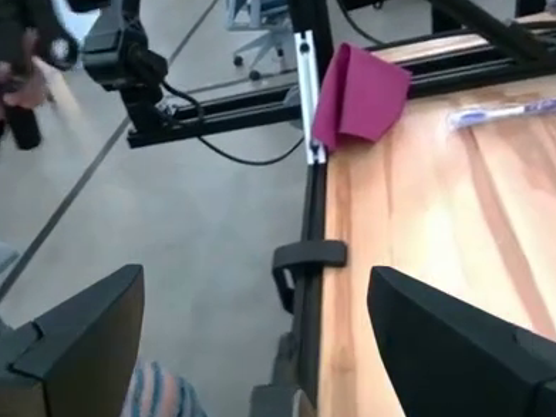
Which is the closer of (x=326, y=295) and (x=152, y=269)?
(x=326, y=295)

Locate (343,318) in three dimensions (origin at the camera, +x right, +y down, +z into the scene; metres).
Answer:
(0.046, 0.079, 0.344)

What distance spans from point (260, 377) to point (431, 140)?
3.188ft

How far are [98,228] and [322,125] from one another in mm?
1759

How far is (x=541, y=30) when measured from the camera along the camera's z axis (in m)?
0.618

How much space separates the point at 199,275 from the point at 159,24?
9.951 feet

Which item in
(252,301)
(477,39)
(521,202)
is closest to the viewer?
(521,202)

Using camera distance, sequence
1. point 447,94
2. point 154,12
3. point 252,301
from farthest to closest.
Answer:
point 154,12 → point 252,301 → point 447,94

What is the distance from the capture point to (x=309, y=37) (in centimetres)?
52.1

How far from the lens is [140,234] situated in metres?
1.921

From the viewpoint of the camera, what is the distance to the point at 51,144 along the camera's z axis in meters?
2.940

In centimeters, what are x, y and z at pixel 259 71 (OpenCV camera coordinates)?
(-12.1, -84.6, 286.6)

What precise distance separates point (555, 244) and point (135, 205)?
195.3 cm

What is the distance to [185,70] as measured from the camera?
317.0 cm

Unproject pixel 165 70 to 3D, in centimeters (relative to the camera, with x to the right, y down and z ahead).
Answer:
(-14.3, -17.6, 57.3)

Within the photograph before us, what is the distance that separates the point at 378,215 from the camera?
42.1cm

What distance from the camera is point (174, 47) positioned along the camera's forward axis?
11.253 feet

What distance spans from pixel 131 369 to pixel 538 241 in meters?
0.346

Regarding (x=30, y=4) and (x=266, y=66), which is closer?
(x=30, y=4)

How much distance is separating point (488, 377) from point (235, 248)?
1669 millimetres

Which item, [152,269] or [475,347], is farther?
[152,269]

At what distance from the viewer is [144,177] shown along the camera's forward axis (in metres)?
2.303

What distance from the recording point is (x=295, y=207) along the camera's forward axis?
1.844 m
